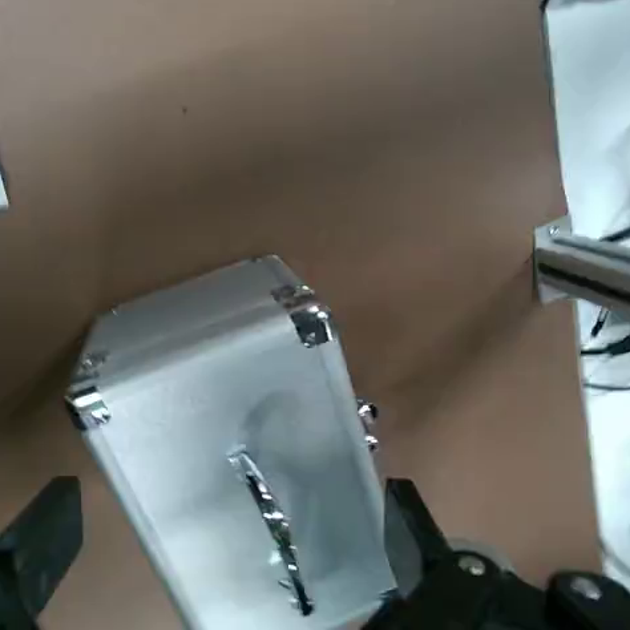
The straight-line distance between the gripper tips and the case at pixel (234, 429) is 14.5 cm.
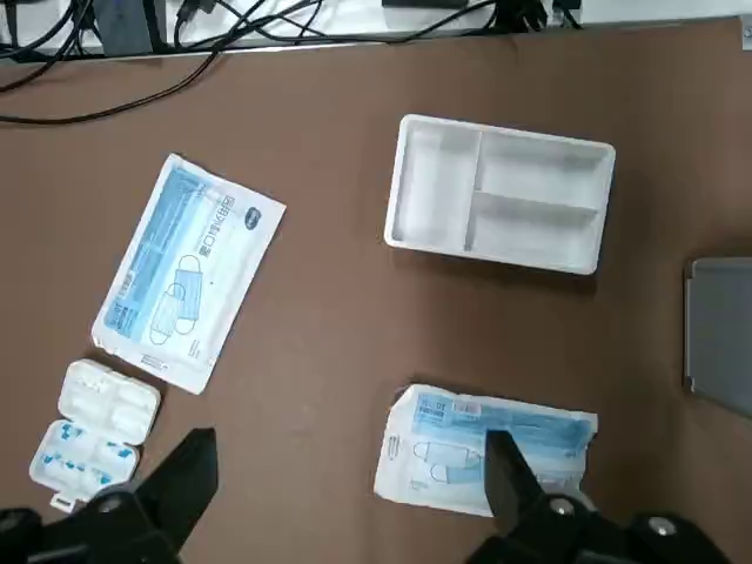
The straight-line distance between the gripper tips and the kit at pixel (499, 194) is 42.7 cm.
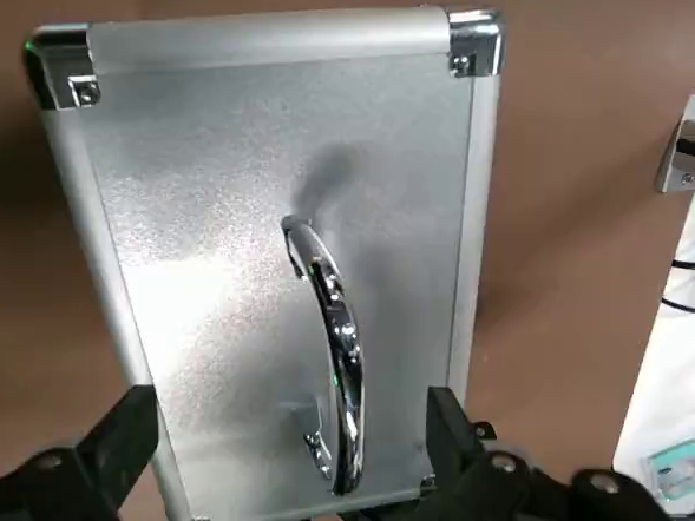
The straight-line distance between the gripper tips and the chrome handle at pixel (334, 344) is 2.9 cm.
